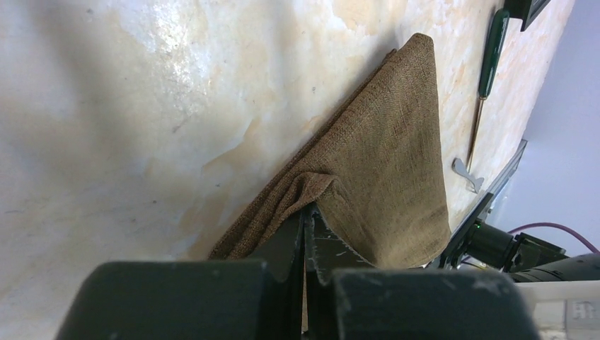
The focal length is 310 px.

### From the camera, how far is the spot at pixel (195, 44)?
approx. 90mm

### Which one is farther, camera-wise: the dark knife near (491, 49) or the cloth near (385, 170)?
the dark knife

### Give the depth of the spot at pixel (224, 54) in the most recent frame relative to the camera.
approx. 98mm

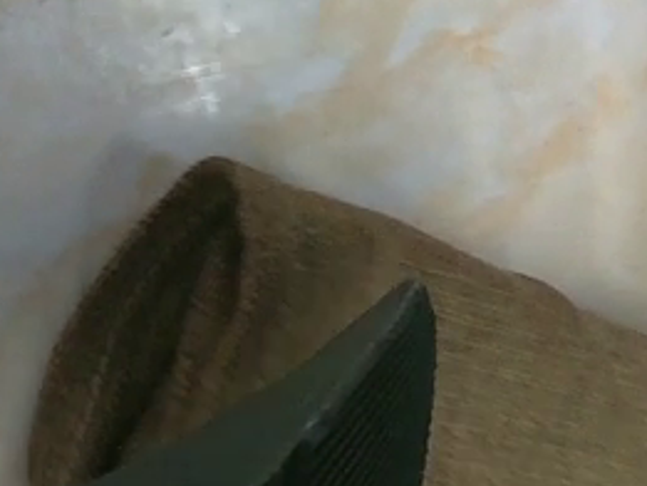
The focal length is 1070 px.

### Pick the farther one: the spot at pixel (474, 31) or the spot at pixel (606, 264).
the spot at pixel (606, 264)

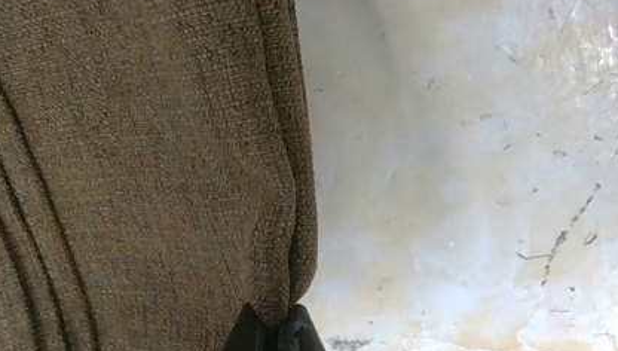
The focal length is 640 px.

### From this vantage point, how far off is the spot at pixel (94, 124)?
approx. 163mm

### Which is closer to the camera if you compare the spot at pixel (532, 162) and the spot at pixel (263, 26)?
the spot at pixel (263, 26)

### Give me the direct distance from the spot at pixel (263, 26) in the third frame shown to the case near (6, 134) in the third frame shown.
approx. 74mm

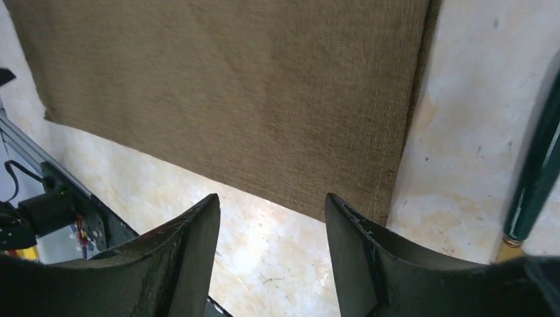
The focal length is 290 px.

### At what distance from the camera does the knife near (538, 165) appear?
approx. 118mm

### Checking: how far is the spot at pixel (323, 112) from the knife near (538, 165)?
approx. 103mm

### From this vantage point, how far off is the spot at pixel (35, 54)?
approx. 378mm

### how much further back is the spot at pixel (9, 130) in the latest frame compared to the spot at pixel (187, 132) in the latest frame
approx. 319mm

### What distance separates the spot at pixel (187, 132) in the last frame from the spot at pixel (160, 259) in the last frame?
approx. 193mm

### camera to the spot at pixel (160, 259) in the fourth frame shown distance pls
approx. 71mm

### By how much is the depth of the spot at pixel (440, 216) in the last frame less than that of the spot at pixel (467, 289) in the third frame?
30mm

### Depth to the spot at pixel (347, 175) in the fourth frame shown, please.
approx. 178mm

